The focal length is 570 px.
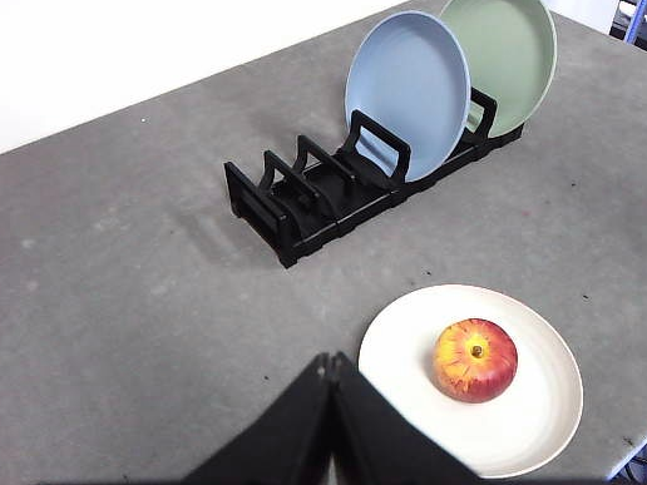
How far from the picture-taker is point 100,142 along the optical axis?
2.661 feet

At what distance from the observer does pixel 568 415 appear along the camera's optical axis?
1.621 ft

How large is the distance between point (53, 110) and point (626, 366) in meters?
0.78

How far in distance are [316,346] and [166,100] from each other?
1.647 ft

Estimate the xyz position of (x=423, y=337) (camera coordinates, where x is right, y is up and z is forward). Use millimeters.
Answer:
(100, -96, 568)

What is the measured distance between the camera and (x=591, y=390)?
52.9 centimetres

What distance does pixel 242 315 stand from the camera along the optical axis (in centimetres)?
59.9

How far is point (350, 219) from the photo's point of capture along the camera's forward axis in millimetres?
667

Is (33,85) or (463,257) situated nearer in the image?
(463,257)

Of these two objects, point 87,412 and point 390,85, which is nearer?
point 87,412

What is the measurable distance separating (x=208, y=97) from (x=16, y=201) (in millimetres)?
313

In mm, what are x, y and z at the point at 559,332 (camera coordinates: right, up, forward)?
(240, -92, 575)

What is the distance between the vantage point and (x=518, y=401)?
0.52 metres

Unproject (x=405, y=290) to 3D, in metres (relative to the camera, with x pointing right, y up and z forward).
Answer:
(0.090, -0.052, 0.618)

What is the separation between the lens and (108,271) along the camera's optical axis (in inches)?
25.36

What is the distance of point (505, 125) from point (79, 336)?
0.57m

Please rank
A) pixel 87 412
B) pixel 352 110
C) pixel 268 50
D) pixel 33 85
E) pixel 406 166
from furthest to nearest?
pixel 268 50, pixel 33 85, pixel 352 110, pixel 406 166, pixel 87 412

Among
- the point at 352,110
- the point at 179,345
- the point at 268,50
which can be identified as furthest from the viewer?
the point at 268,50

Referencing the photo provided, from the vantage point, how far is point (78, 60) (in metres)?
0.79

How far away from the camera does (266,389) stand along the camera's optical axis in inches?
21.19

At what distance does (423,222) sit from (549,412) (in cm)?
26.8

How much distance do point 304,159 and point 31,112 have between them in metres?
0.39

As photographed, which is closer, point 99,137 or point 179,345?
point 179,345
